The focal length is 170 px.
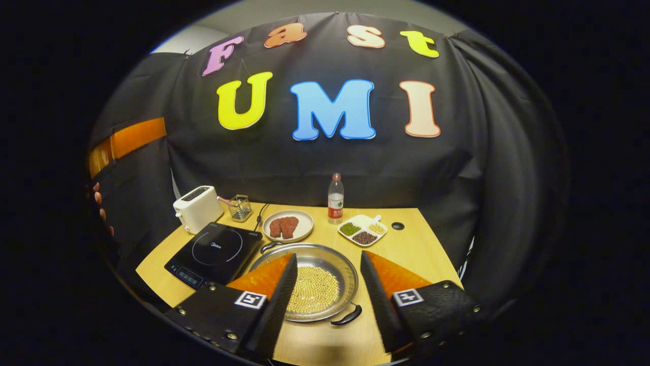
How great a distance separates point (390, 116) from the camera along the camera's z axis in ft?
1.89

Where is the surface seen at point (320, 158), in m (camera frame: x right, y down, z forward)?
(-0.024, -0.137, 0.694)

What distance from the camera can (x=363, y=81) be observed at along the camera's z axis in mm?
529

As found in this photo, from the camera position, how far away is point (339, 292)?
0.33m

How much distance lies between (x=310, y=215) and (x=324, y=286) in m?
0.36

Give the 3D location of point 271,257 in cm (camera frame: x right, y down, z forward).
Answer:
(-15.3, 22.6, 40.0)

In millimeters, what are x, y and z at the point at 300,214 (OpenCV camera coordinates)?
(-113, 139, 708)

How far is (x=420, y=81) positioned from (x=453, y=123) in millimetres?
263

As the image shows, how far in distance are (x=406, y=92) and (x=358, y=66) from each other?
0.24 m

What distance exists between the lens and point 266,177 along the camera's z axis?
29.63 inches

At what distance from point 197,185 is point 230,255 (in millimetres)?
615

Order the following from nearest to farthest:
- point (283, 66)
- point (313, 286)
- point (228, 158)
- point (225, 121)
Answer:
1. point (313, 286)
2. point (283, 66)
3. point (225, 121)
4. point (228, 158)

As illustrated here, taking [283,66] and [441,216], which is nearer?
[283,66]

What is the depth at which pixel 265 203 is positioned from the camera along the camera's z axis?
82.2 cm

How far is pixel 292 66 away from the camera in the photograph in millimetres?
524

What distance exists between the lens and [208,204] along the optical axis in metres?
0.58

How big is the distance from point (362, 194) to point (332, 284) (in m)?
0.48

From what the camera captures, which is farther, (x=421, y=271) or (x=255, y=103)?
(x=255, y=103)

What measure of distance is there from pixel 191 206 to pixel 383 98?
36.56 inches

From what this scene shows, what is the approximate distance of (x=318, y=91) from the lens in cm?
57.0

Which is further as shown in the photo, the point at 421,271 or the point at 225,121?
the point at 225,121

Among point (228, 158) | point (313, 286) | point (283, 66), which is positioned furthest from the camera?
point (228, 158)

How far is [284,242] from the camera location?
534mm
